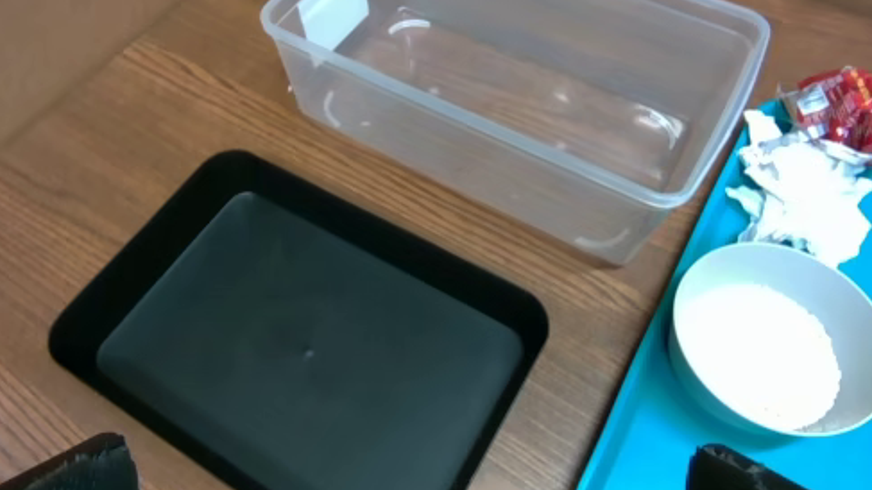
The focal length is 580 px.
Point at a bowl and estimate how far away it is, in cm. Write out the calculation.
Position in the image: (761, 265)
Opposite edges: (782, 247), (782, 433)
Apparent size = 433 − 247 = 186 px
True size ≈ 11.3 cm
Distance = focal length × true size / apparent size = 580 × 11.3 / 186 = 35.2 cm
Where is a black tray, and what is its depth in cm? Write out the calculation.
Position in the image: (316, 349)
Opposite edges: (115, 259), (482, 455)
Apparent size = √((482 − 115)² + (455 − 259)²) = 416 px
True size ≈ 27.1 cm
Distance = focal length × true size / apparent size = 580 × 27.1 / 416 = 37.8 cm
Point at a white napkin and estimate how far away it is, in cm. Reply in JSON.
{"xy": [801, 208], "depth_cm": 39.2}
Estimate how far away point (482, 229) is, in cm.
43.2
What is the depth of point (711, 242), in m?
0.415
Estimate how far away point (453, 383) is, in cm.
37.5
